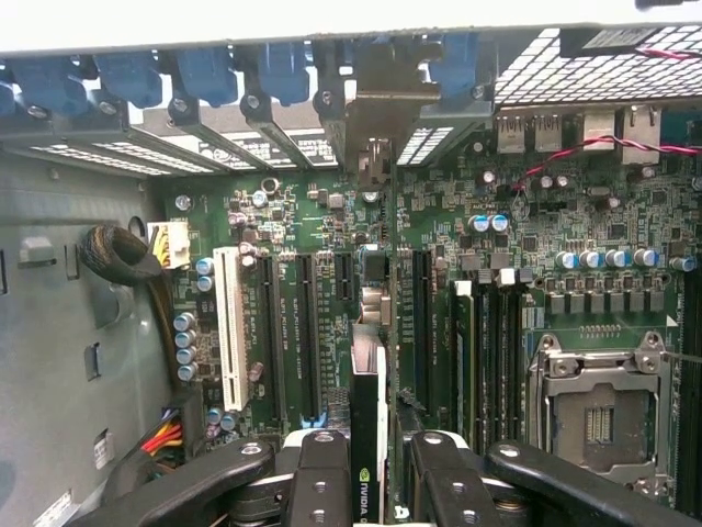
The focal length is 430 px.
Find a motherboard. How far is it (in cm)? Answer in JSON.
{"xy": [532, 301], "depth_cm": 23.0}
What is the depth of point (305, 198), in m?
0.229
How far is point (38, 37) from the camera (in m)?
0.078
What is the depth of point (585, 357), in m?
0.227
